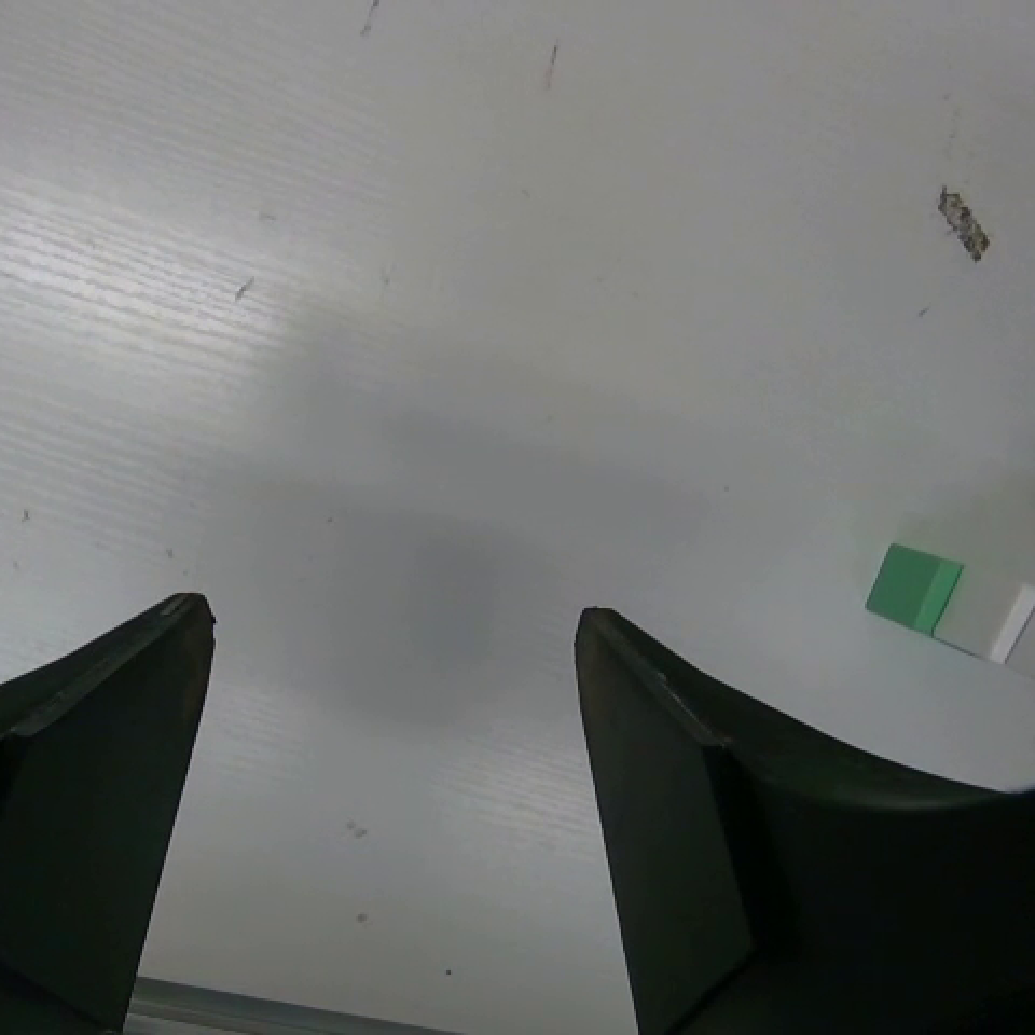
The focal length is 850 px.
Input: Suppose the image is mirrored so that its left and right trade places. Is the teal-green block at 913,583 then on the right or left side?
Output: left
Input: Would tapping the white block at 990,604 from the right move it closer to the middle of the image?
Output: yes
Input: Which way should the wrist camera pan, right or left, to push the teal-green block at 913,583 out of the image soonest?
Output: left
